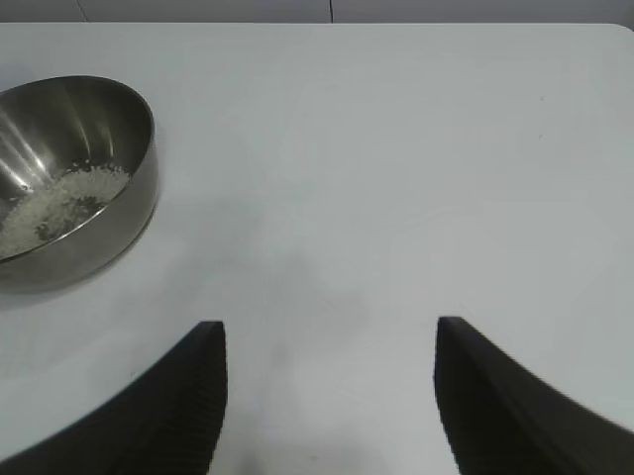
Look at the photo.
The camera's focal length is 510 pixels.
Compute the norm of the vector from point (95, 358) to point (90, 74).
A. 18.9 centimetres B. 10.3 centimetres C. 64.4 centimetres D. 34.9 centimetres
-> D
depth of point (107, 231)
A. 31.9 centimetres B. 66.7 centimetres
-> A
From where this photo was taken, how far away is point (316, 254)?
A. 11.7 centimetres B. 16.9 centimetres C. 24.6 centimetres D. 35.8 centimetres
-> D
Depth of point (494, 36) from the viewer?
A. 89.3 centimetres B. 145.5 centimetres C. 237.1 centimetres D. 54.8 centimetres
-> D
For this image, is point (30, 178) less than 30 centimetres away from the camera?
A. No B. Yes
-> A
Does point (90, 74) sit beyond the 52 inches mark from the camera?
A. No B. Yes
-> A
